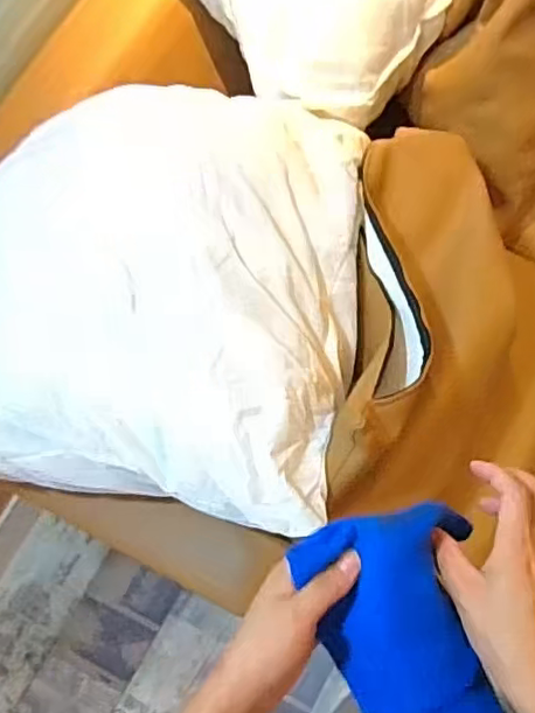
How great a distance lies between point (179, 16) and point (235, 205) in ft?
1.588

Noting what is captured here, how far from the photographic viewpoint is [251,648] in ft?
1.177

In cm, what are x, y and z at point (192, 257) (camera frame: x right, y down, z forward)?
(-6.4, -8.6, 71.0)

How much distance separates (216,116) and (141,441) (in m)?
0.418

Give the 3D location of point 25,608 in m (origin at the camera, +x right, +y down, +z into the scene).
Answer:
(-0.495, 0.543, 1.452)

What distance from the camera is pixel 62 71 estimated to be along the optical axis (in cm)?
109.0

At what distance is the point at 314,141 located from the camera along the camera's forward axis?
35.49 inches

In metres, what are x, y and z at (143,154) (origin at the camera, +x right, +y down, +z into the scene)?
(-0.118, -0.198, 0.795)

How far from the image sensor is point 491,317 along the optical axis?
31.04 inches

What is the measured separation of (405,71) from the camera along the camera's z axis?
1.033 meters

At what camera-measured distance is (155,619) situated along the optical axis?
1.407m

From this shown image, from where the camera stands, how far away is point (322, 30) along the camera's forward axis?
99.4cm

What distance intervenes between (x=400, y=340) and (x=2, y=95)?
2.195 feet

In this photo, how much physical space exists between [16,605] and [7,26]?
3.430ft

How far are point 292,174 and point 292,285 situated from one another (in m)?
0.165

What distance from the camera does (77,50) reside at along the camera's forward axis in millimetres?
1093

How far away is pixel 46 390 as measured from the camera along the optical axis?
0.674 metres

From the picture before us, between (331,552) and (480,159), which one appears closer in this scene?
(331,552)

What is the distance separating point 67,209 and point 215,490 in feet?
1.026
